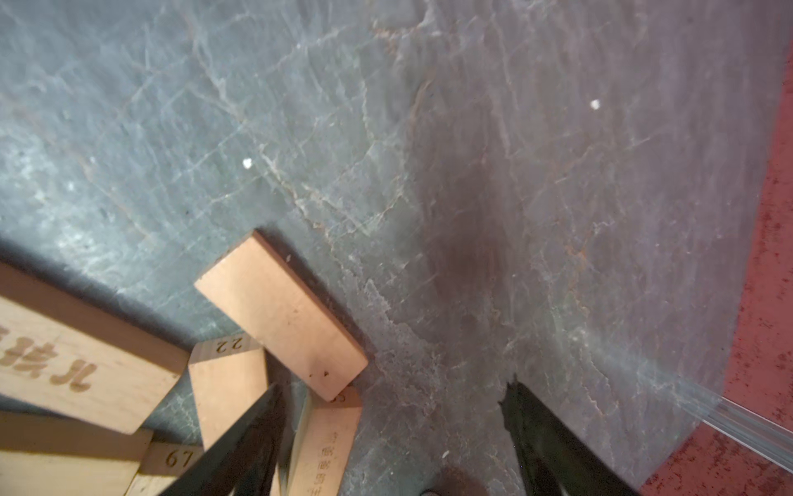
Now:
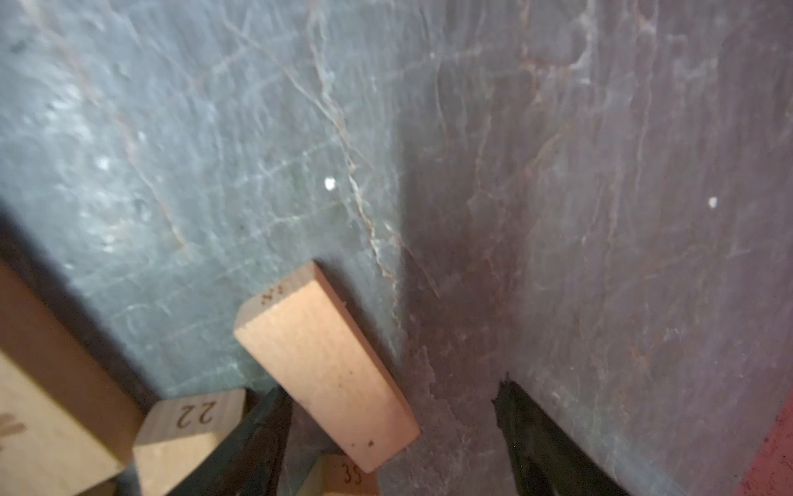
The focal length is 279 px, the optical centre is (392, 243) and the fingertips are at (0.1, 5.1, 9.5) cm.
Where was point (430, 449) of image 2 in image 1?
[405, 369]
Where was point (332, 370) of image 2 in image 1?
[279, 310]
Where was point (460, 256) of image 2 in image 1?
[376, 198]
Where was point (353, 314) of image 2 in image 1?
[296, 263]
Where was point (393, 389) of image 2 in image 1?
[335, 324]
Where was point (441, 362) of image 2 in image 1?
[390, 291]
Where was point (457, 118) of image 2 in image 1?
[336, 88]
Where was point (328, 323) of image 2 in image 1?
[268, 270]
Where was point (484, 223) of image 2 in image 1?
[388, 167]
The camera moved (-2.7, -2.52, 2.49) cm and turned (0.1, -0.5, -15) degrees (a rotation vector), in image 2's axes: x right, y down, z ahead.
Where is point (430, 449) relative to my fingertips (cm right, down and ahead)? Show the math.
Same point in image 1: (405, 369)
Lens distortion: small
With the camera's turn undone = (405, 369) rotated by (-0.1, 0.5, 15) degrees = (374, 369)
Disparity in y = 369 − 449 = -80 px
Pixels from centre = 369 − 243 = 126 px
Depth = (focal length × move down − pixels from centre × move ahead) / disparity = (279 × (-2.52) − 126 × 2.49) / (-80) = (-703.08 − 313.74) / (-80) = -1016.82 / (-80) = 12.7 cm
Right of the camera ≈ 1.7 cm
Down from the camera ≈ 8.7 cm
Offset = (right, down, depth) − fingertips = (1.7, 8.7, 12.7) − (0.1, 5.1, 9.5) = (1.6, 3.6, 3.2) cm
Is that point where the fingertips would close? no
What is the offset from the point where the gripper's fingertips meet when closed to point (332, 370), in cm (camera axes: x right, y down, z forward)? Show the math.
Same point in image 1: (279, 310)
Lens distortion: small
With the camera's turn undone = (279, 310) rotated by (-0.1, 0.5, 15) degrees = (268, 279)
Disparity in y = 279 − 370 = -91 px
Pixels from centre = 279 − 243 = 36 px
Depth = (focal length × move down − pixels from centre × move ahead) / disparity = (279 × (-2.52) − 36 × 2.49) / (-91) = (-703.08 − 89.64) / (-91) = -792.72 / (-91) = 8.7 cm
Right of the camera ≈ -1.9 cm
Down from the camera ≈ 3.7 cm
Offset = (right, down, depth) − fingertips = (-1.9, 3.7, 8.7) − (0.1, 5.1, 9.5) = (-2.0, -1.4, -0.8) cm
Is that point where the fingertips would close? maybe
